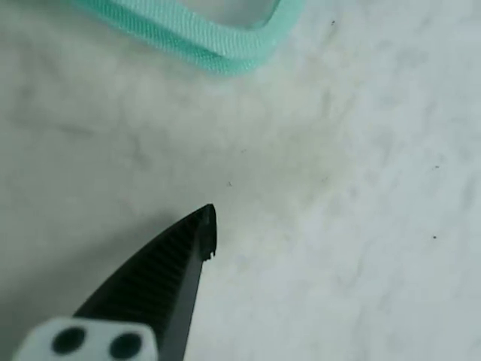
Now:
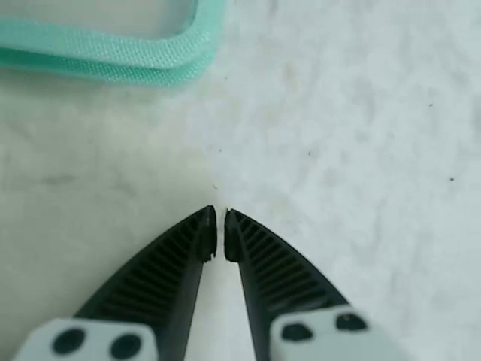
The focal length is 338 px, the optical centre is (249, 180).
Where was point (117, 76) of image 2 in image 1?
[161, 43]
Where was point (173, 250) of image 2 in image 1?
on the gripper
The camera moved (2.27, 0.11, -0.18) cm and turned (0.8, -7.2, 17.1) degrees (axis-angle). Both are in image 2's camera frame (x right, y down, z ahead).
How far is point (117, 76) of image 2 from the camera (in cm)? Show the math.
In image 1: (161, 43)
Lens distortion: small
Without the rotation = (161, 43) rotated by (-0.8, 7.2, -17.1) degrees = (171, 77)
Disparity in x = 171 - 117 = 54 px
Pixels from centre = 171 - 249 = -78 px
Depth = (focal length * move right - pixels from centre * move ahead) / disparity = (338 * 2.27 - (-78) * (-0.18)) / 54 = (767.26 - 14.04) / 54 = 753.22 / 54 = 13.9 cm
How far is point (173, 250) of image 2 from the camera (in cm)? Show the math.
In image 1: it moves with the camera, so can't triangulate
Depth ≈ 11.2 cm
